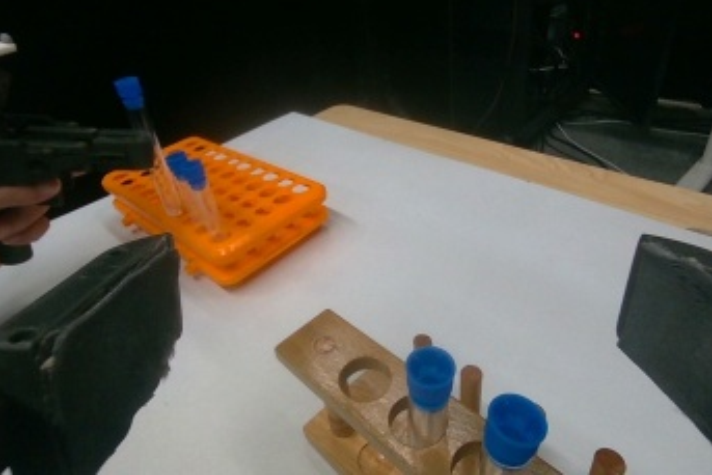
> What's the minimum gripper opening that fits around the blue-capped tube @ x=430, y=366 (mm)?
About 13 millimeters.
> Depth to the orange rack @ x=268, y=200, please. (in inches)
About 15.9 inches.
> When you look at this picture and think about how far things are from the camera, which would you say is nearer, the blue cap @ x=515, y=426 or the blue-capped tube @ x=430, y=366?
The blue cap.
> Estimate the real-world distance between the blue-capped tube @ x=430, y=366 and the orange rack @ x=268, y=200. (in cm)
About 28.0 centimeters.
